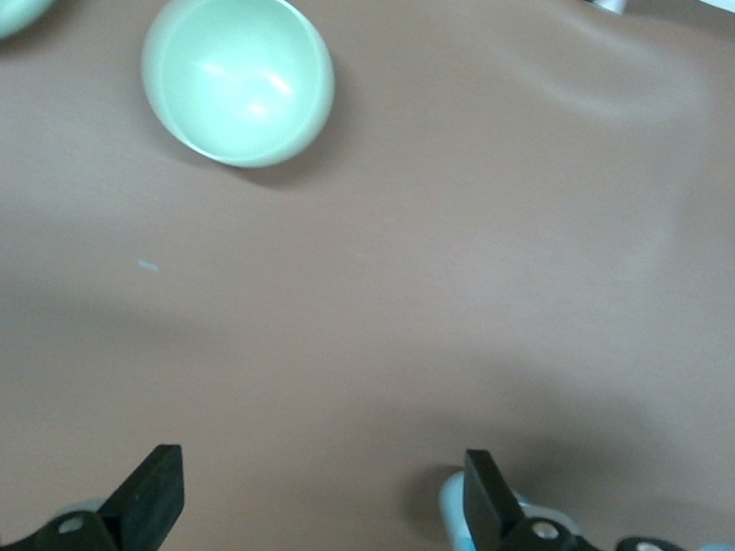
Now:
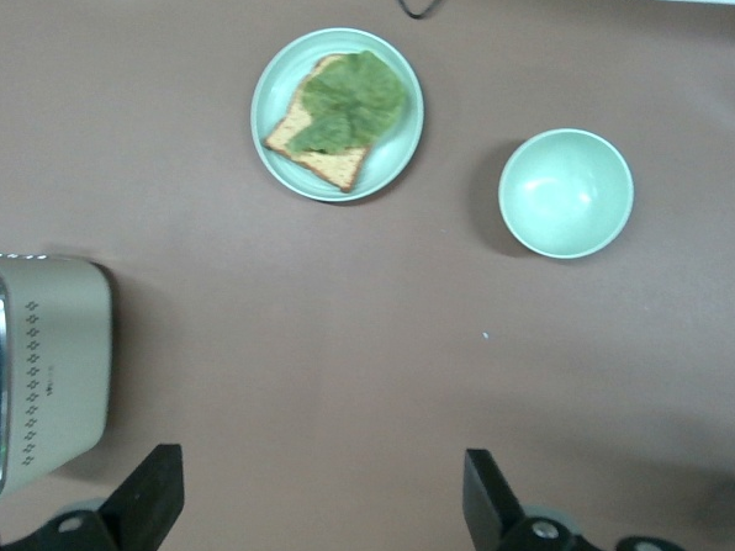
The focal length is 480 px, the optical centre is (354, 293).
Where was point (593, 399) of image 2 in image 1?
[280, 363]
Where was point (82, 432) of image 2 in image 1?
out of view
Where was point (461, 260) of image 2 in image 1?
[123, 161]
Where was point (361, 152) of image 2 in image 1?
out of view
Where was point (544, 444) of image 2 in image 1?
[214, 415]
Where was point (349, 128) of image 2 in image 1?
out of view
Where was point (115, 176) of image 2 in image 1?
out of view
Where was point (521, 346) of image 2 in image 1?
[193, 286]
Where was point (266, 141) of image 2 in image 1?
out of view
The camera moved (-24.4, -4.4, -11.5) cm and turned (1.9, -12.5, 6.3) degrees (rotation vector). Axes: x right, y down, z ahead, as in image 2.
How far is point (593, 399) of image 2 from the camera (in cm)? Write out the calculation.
In image 1: (280, 363)
Lens distortion: small
With the camera's turn undone = (280, 363) rotated by (-1.9, 12.5, -6.3) degrees = (394, 381)
Disparity in x = 394 - 593 = -199 px
Pixels from centre = 394 - 354 = 40 px
Depth = (focal length · move right - pixels from centre · move ahead) / disparity = (480 · (-24.4) - 40 · (-11.5)) / (-199) = (-11712 - (-460)) / (-199) = -11252 / (-199) = 56.5 cm
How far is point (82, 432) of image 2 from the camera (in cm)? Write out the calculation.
In image 1: out of view, so can't triangulate
Depth ≈ 56.2 cm
